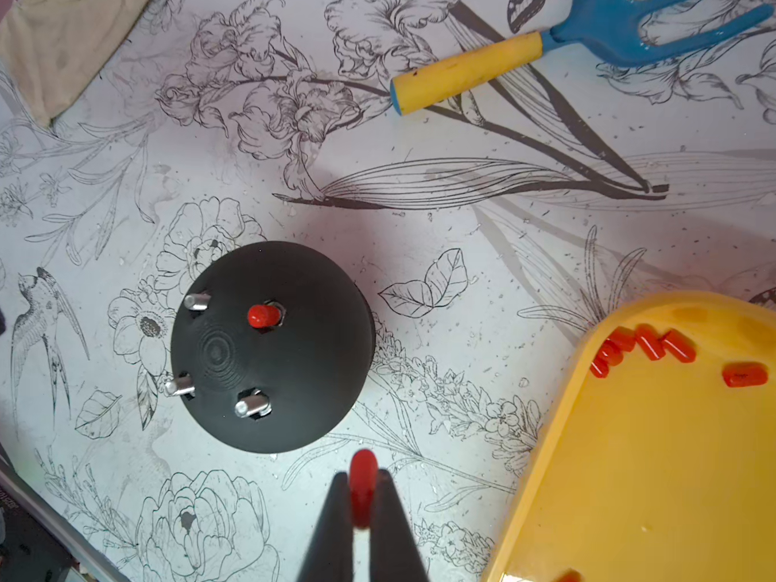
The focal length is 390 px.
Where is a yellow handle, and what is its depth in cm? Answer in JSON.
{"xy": [456, 74], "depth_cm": 26.5}
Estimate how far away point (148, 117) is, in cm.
36.0
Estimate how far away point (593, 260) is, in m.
0.252
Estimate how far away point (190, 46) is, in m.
0.353
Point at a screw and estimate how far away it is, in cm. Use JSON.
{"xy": [195, 301], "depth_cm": 19.2}
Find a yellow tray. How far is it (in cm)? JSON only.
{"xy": [674, 497], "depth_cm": 22.9}
